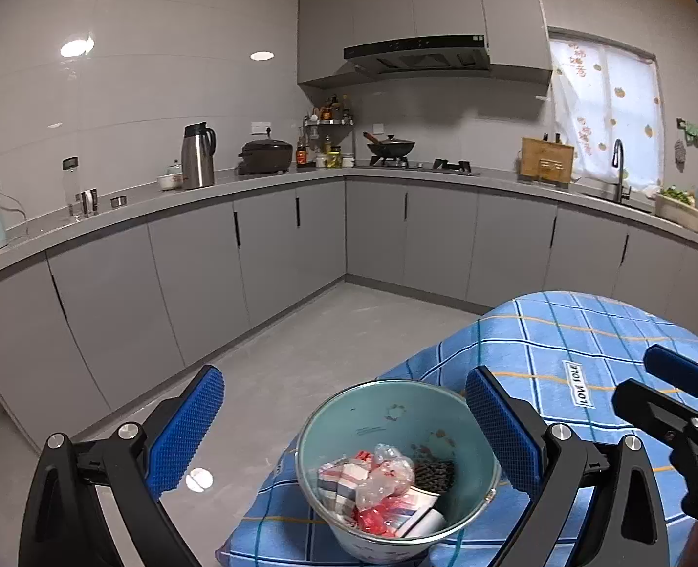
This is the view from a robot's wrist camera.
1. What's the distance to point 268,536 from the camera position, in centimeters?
Maybe 27.2 cm.
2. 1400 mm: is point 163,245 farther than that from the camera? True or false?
false
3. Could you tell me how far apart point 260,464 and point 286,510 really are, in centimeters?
About 62.8 cm.
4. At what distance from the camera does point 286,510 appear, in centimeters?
30.5 cm from the camera.
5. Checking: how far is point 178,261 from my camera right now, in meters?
That's 0.997 m.
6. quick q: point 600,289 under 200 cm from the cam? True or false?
true
